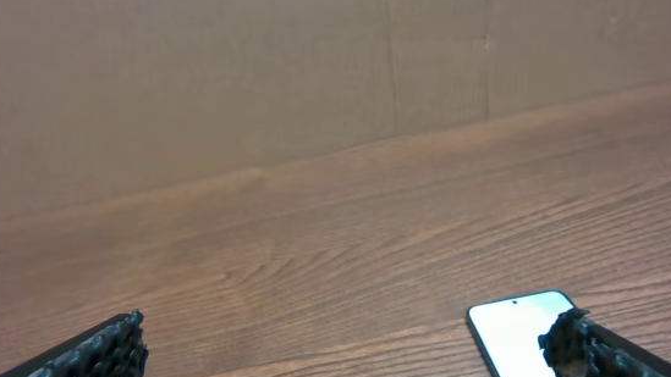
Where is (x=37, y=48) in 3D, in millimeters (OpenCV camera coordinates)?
(-398, -188, 527)

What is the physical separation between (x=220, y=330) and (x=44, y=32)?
1.544 feet

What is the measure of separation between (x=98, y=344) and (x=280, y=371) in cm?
24.1

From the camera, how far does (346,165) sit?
577 mm

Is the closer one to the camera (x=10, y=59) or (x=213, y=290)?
(x=213, y=290)

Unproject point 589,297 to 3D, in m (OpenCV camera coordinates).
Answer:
(0.194, 0.083, 0.299)

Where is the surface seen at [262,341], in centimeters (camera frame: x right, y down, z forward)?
(-5.9, 12.4, 31.8)

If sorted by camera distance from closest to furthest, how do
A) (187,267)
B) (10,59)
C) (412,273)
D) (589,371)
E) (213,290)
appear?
(589,371) → (412,273) → (213,290) → (187,267) → (10,59)

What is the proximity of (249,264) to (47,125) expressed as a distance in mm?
403

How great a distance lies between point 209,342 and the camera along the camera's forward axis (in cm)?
32.6

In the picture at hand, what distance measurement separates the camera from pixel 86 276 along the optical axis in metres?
0.442

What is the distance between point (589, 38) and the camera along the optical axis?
1.990 ft

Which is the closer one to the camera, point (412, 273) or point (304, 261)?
point (412, 273)

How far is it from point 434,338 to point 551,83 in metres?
0.515

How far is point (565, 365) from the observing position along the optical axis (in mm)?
90

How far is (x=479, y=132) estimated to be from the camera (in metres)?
0.598

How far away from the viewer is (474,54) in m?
0.598

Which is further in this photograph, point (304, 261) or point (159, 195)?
point (159, 195)

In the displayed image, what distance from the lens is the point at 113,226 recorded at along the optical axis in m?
0.538

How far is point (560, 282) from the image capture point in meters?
0.317

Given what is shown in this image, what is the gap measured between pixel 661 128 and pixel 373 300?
1.510ft

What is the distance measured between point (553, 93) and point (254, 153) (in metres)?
0.486

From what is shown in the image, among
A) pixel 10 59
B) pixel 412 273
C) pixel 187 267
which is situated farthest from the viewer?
pixel 10 59
